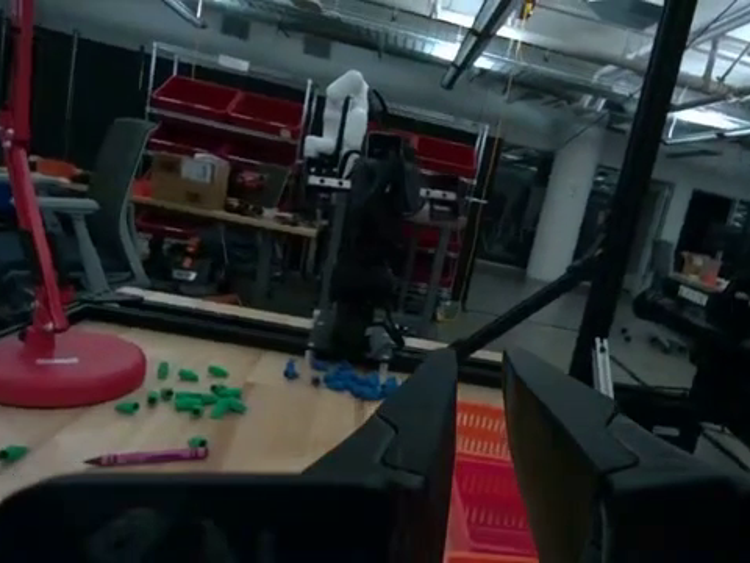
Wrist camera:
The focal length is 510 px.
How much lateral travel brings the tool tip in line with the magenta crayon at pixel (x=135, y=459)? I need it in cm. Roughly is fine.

27 cm left, approximately.

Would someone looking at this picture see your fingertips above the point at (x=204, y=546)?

Yes.

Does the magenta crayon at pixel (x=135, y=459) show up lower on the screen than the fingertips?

Yes.

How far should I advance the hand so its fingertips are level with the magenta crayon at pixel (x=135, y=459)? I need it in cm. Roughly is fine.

Estimated 25 cm.

